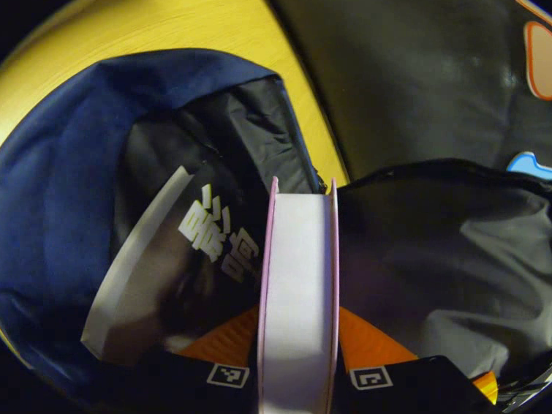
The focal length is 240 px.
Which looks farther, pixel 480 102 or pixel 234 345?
pixel 480 102

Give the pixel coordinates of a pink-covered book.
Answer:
(297,287)

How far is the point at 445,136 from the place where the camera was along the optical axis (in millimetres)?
271

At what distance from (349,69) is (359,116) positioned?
0.316 feet

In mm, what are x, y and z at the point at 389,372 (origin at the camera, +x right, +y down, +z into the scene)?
(39, 69, 57)

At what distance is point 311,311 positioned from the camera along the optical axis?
0.100m

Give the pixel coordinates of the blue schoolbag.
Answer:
[44, 184]

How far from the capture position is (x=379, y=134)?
1.133 ft

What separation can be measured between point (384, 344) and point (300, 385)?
45mm

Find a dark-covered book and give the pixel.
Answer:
(176, 257)

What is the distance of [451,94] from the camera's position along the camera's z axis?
0.206 m

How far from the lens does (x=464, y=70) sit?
0.163 meters

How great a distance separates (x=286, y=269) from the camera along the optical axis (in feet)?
0.372

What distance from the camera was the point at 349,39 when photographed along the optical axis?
0.216 m

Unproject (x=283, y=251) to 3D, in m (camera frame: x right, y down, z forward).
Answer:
(0.004, 0.026, 0.118)

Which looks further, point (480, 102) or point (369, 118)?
point (369, 118)

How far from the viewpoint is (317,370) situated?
82 millimetres

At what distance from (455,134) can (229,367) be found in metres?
0.391

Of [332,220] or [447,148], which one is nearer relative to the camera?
[332,220]

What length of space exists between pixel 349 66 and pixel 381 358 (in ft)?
1.158
